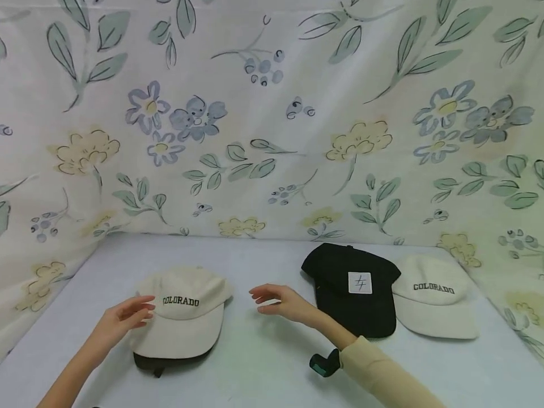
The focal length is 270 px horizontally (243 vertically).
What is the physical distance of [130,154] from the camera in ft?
1.867

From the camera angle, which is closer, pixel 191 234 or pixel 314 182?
pixel 314 182

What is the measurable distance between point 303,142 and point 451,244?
54.8 cm

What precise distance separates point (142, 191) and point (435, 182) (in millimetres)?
714

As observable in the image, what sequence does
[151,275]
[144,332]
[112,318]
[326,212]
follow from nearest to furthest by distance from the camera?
[112,318] → [144,332] → [151,275] → [326,212]

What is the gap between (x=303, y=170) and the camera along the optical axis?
0.627 meters

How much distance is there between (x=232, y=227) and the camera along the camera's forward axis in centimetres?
75.3

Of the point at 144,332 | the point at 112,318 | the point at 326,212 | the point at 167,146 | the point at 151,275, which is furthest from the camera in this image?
the point at 326,212

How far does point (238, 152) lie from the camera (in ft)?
1.920

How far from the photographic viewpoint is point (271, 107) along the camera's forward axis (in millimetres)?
535

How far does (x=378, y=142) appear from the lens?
589mm

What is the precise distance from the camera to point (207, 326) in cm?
51.6

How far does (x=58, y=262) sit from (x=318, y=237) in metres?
0.663

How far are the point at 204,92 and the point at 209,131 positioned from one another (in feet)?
0.297

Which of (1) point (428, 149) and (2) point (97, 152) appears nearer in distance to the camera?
(2) point (97, 152)

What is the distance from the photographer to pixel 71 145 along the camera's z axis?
48.8 centimetres

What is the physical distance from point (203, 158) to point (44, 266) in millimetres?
435

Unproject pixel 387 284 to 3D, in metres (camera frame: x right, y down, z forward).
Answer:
(0.261, 0.203, 0.627)

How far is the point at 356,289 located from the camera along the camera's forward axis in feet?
1.926

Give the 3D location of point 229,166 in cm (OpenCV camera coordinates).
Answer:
(-9.9, -9.6, 60.7)

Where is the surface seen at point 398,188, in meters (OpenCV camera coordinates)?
(0.309, -0.042, 0.680)

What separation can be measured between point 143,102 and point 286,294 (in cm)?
50.5
